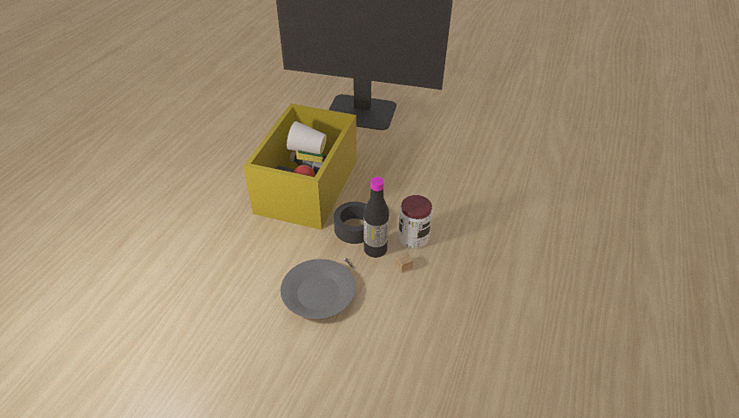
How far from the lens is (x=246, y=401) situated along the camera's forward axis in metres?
1.057

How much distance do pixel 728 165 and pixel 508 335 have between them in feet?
3.277

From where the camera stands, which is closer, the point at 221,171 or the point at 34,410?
the point at 34,410

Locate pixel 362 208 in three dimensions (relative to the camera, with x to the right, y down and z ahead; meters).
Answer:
(-0.017, -0.001, 1.396)

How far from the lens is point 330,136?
1550mm

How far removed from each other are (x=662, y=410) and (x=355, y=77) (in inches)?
48.32

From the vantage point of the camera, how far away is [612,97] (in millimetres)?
1881

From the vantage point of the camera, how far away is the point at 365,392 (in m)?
1.073

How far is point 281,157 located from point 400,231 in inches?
16.80

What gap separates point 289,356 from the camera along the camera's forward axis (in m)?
1.130

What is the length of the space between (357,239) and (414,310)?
24.7 centimetres

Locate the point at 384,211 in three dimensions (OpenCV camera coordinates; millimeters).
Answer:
(36, 5, 1236)

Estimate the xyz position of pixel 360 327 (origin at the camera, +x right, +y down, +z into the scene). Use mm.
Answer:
(-21, 267, 1183)

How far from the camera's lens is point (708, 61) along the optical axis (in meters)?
2.081

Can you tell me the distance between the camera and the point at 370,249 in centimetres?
131.4

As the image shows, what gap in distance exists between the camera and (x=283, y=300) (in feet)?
3.956

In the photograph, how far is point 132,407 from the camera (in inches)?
41.18

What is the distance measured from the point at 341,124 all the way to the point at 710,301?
1.035m

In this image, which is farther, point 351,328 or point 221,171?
point 221,171

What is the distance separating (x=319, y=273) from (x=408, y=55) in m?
0.746

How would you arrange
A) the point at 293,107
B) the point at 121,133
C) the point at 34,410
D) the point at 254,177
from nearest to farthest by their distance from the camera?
the point at 34,410
the point at 254,177
the point at 293,107
the point at 121,133

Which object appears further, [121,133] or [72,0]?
[72,0]

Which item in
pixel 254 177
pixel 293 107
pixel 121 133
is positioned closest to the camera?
pixel 254 177
